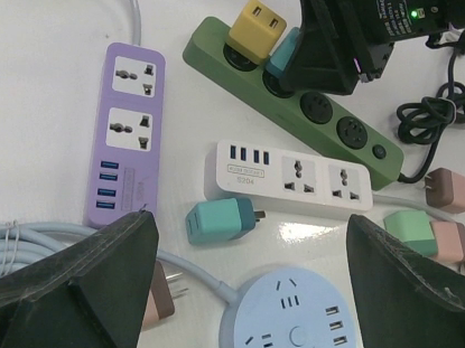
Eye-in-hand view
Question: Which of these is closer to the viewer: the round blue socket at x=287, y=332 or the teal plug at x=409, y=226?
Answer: The round blue socket

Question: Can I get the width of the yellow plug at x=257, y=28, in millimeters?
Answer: 40 mm

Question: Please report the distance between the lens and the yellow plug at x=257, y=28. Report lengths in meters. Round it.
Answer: 0.38 m

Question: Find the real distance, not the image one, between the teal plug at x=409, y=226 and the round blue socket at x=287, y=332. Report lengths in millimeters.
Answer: 174 mm

